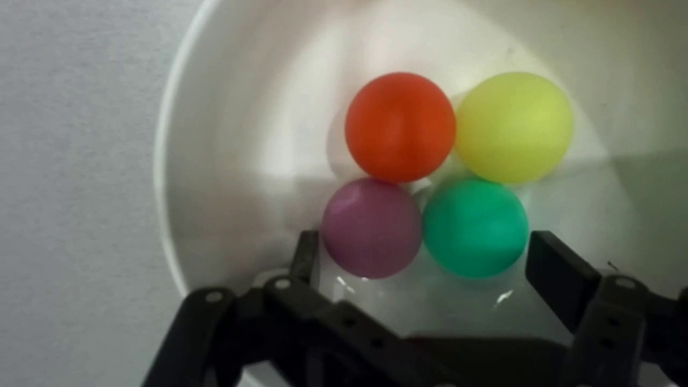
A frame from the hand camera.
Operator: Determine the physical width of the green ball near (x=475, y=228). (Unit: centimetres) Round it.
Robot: 4 cm
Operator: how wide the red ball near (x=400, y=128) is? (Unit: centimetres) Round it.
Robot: 4 cm
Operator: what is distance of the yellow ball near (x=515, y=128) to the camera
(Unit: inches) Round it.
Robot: 5 in
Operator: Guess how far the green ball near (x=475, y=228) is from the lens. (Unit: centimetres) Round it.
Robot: 15 cm
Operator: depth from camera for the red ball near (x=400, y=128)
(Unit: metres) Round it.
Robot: 0.13 m
